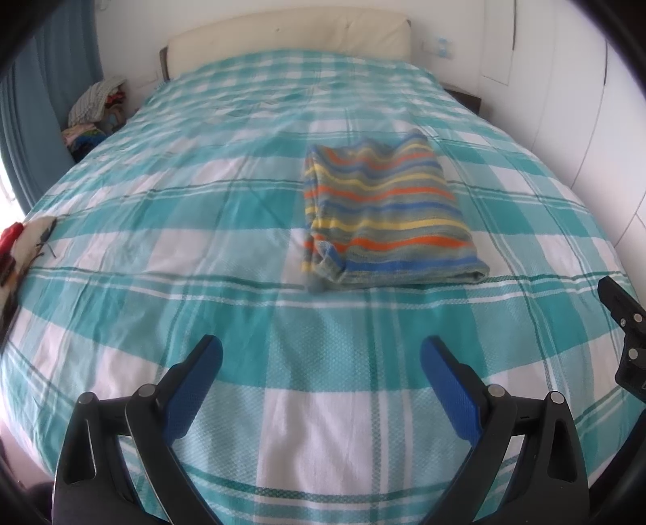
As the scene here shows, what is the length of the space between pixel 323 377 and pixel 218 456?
98 millimetres

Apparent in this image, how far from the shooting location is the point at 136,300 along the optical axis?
0.210 metres

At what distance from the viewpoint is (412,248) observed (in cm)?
21.1

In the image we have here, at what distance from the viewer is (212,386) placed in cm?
16.1

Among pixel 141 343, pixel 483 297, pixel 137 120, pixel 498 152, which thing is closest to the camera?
pixel 141 343

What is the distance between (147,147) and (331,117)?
1.728ft

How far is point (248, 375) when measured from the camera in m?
0.168

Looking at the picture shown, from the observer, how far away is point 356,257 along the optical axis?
8.19 inches

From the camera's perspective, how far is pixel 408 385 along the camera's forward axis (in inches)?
6.13

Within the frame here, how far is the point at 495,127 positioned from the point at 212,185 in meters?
0.794

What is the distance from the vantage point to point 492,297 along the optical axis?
198 mm

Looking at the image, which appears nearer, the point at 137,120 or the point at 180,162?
the point at 180,162

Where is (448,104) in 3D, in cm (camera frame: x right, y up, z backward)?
(47.2, 59.6, -68.0)

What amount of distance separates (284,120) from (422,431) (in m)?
0.609

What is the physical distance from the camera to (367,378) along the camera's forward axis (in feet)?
0.531

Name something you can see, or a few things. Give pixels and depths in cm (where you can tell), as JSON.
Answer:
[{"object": "cream headboard", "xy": [291, 36]}, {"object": "small striped garment", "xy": [383, 214], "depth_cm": 24.3}]

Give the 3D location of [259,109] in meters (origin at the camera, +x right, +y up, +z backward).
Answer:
(-0.190, 0.495, -0.652)

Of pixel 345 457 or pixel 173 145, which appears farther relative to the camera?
pixel 173 145
